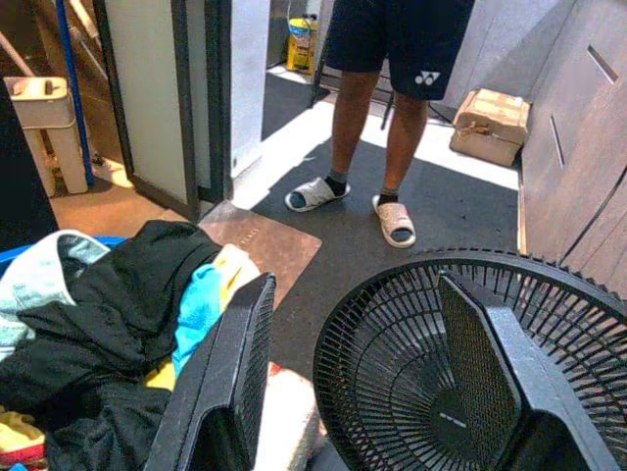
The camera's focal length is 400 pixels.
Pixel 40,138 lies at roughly one hundred seventeen centimetres from the camera.
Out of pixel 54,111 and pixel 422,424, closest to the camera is pixel 422,424.
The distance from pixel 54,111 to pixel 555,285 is one hundred thirty centimetres.
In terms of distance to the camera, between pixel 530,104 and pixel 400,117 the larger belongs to pixel 530,104.
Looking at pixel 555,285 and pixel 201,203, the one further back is pixel 201,203.
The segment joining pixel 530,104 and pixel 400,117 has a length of one hundred thirteen centimetres.
